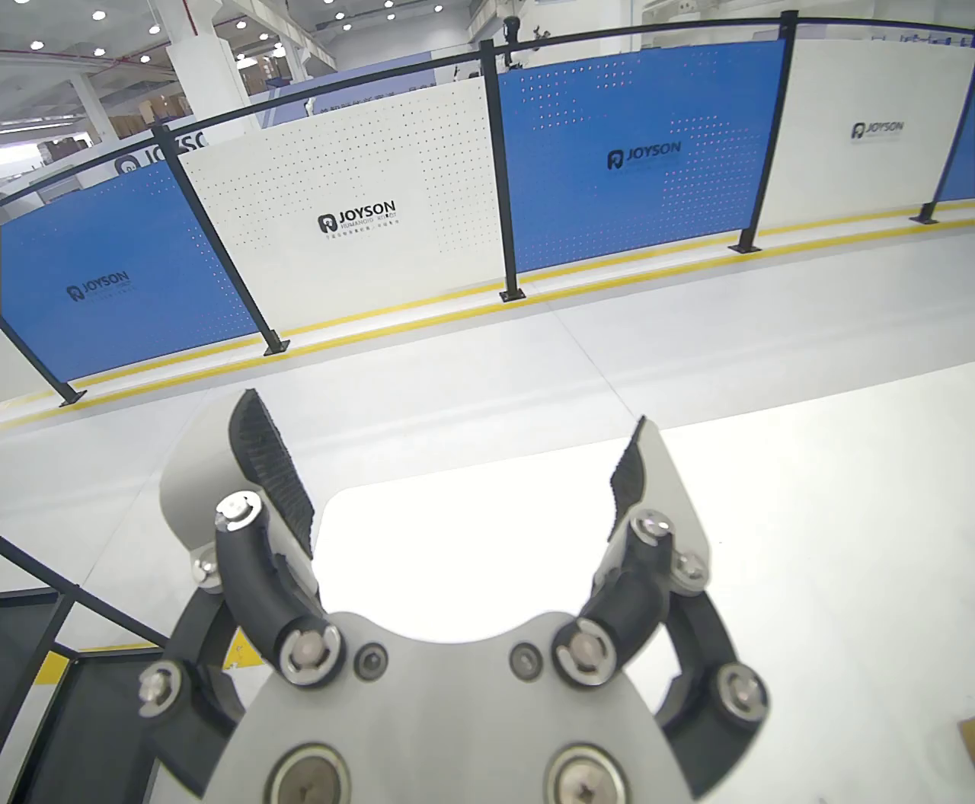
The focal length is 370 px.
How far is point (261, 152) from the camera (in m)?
1.602
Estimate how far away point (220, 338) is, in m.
2.188
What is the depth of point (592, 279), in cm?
204.4
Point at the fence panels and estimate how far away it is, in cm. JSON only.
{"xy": [633, 205], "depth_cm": 190.7}
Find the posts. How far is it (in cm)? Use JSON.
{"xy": [500, 192], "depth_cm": 180.3}
